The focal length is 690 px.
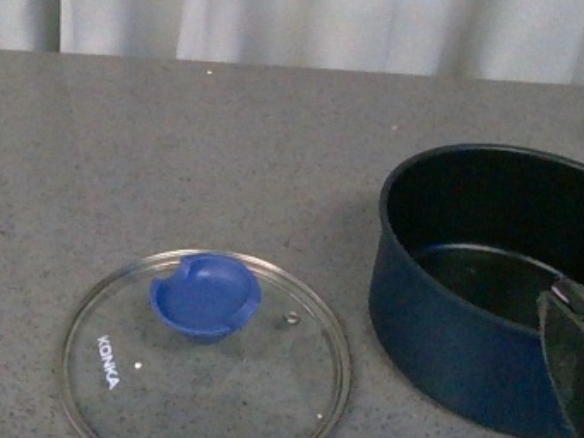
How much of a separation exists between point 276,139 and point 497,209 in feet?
0.679

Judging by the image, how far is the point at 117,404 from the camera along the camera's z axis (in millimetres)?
369

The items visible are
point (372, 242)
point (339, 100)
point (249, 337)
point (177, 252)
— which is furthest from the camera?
point (339, 100)

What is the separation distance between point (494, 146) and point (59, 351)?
0.301 metres

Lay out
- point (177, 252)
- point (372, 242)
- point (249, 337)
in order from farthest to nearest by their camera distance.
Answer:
point (372, 242)
point (177, 252)
point (249, 337)

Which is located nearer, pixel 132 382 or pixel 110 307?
pixel 132 382

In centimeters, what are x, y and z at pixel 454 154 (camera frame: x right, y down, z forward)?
(10.3, -4.2, 45.6)

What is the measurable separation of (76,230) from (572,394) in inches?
16.85

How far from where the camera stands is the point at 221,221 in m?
0.508

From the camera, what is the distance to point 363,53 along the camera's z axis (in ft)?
2.379

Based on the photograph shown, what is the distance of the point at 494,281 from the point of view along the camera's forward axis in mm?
482

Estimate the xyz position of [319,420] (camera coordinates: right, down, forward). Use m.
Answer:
(0.013, 0.106, 0.380)

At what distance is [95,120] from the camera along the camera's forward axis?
0.615 metres

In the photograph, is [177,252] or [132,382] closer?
[132,382]

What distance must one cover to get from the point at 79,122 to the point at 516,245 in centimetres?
38.1

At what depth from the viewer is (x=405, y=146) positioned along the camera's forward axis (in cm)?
62.1

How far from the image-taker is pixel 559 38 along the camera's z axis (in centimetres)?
72.3

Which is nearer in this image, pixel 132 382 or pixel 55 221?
pixel 132 382

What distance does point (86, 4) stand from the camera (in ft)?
2.232

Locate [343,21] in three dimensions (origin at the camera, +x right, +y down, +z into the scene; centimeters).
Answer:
(5.3, -20.4, 70.3)

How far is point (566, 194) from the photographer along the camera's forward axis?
46.1 centimetres

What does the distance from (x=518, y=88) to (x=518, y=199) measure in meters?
0.306
